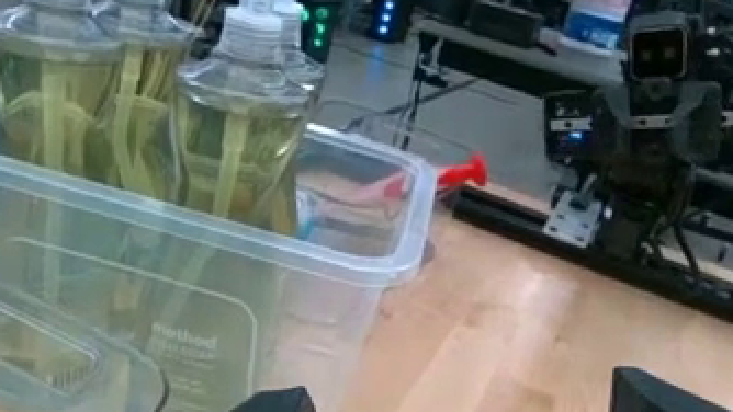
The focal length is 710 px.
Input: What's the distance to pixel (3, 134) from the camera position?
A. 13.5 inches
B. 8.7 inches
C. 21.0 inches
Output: A
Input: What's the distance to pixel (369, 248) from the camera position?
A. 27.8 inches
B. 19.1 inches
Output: B
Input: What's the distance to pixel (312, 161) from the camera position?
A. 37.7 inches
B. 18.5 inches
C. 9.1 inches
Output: B
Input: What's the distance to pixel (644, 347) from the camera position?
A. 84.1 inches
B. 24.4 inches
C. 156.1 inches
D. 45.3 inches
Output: B
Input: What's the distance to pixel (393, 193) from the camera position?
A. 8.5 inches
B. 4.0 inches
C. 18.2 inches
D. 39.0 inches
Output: C
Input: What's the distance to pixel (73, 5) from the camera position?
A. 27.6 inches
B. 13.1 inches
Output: B
